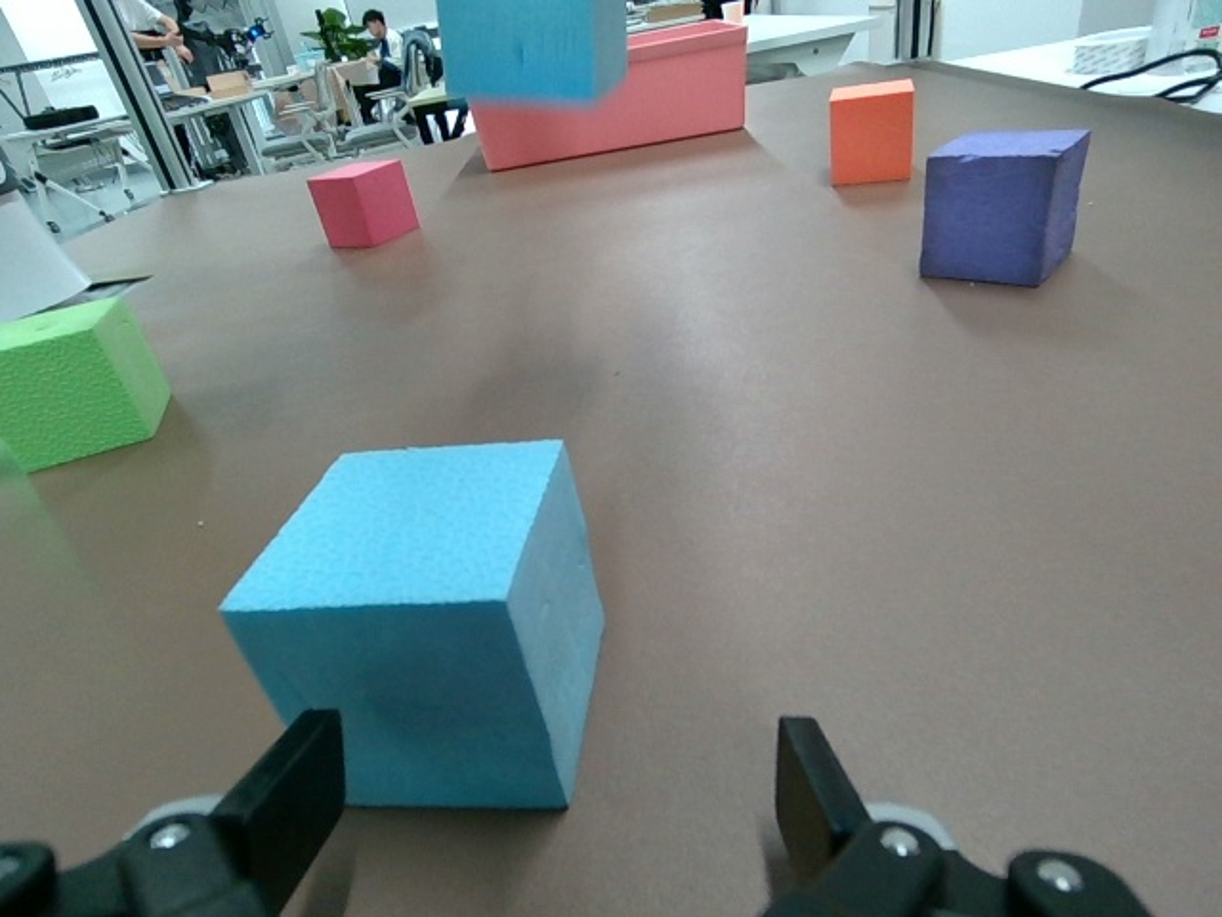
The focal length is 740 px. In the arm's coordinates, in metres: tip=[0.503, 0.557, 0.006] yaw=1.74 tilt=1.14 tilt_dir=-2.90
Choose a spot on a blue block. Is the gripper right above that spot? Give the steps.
Blue block: pixel (422, 600)
Spot straight below the gripper: (567, 730)
Offset right in the picture ≈ -0.018 m
Offset up in the picture ≈ -0.005 m, after correcting for the viewing angle (in raw pixels, the point is above the landing spot)
Picture right, in the arm's axes = (cos(yaw), sin(yaw)) = (cos(1.74), sin(1.74)) = (-0.168, 0.986)
Picture up, in the arm's axes = (-sin(yaw), cos(yaw)) = (-0.986, -0.168)
Move = offset right · picture right + offset up · picture up = -0.018 · (-0.168, 0.986) + (-0.005) · (-0.986, -0.168) = (0.008, -0.017) m
Goal = tip + move = (0.503, 0.557) + (0.008, -0.017) = (0.511, 0.540) m
Distance to move = √(0.008² + (-0.017)²) = 0.019 m
Lined up (within 0.02 m)? 0.019 < 0.02, so yes
